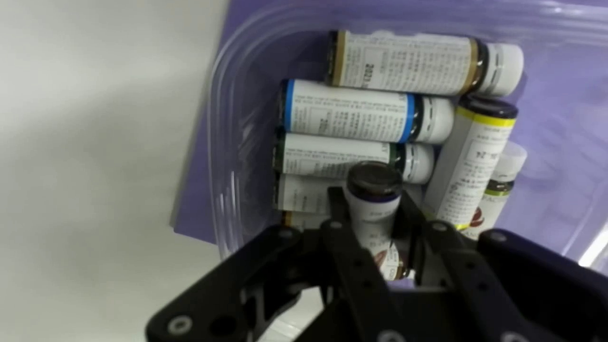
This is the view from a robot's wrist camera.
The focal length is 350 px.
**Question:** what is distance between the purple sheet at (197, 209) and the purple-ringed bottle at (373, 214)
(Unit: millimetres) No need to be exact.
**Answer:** 126 mm

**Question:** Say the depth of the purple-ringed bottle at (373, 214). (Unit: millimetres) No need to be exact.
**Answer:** 145 mm

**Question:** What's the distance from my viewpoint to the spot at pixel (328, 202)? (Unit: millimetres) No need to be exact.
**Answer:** 155 mm

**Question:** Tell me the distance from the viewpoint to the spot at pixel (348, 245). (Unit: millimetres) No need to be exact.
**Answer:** 111 mm

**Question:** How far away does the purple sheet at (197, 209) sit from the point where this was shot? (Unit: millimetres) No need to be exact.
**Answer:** 224 mm

